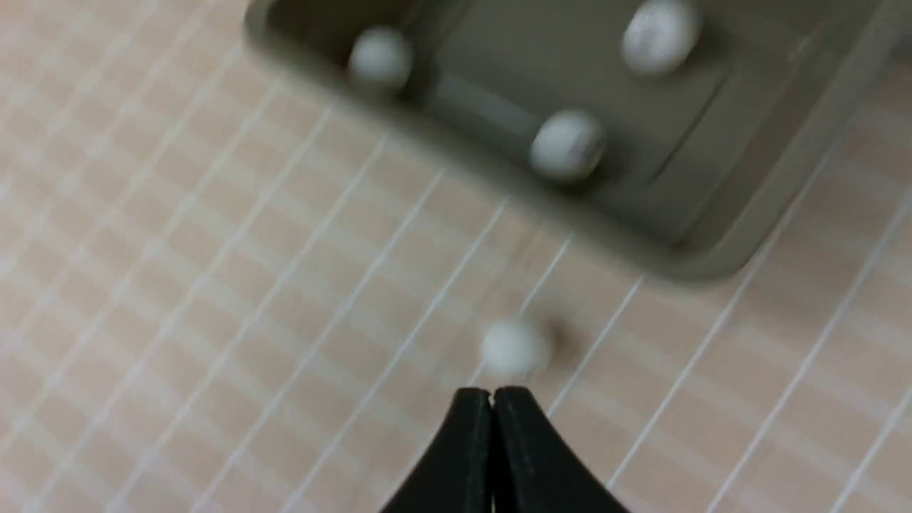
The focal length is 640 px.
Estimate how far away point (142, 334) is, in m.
0.45
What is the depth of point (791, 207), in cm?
37.4
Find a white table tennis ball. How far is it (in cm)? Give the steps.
Position in the image: (568, 144)
Edges: (539, 129), (598, 162)
Apparent size = sqrt((598 - 539)**2 + (162 - 129)**2) = 68 px
Actual size ~ 4.1 cm
Distance = focal length * actual size / apparent size = 640 * 4.1 / 68 = 38.6 cm
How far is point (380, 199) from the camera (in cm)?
43.2
